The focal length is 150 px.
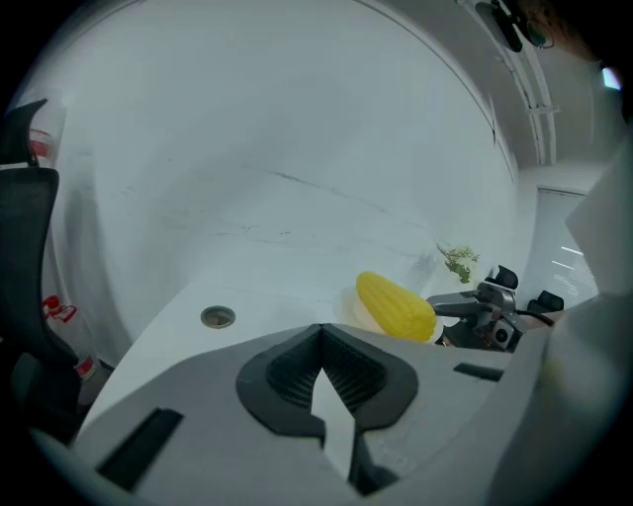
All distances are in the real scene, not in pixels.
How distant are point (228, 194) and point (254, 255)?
15.9 cm

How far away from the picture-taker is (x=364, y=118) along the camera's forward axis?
330mm

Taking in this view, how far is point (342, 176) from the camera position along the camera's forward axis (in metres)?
0.362

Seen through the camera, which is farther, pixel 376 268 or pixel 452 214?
pixel 452 214

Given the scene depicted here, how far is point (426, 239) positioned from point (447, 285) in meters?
0.217

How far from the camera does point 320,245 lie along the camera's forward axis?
397mm

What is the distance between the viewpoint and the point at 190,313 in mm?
226

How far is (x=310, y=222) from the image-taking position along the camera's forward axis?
1.222 feet

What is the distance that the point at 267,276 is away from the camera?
37.8 centimetres

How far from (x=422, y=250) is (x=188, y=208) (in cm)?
76.6

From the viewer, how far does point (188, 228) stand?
0.958 ft

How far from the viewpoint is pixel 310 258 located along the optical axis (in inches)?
15.66

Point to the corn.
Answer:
(396,304)

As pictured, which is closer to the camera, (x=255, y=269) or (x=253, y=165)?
(x=253, y=165)

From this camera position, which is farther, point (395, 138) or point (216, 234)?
point (395, 138)

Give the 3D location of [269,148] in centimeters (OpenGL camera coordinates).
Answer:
(-11.3, 24.4, -29.8)

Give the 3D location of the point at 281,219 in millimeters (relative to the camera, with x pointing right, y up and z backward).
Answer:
(-89, 80, -351)

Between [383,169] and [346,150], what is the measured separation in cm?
12.6
